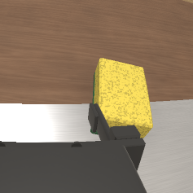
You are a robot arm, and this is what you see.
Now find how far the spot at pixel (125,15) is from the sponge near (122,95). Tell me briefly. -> About 25.4 centimeters.
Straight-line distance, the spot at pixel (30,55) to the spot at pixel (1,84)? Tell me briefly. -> roughly 6.4 centimeters
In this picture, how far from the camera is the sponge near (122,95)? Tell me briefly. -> Looks like 23.5 centimeters.
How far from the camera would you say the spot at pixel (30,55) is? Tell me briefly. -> Somewhere near 28.1 centimeters.
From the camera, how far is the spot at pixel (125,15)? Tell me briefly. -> About 43.1 centimeters.
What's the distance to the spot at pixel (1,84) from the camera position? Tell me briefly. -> 23.6 centimeters.
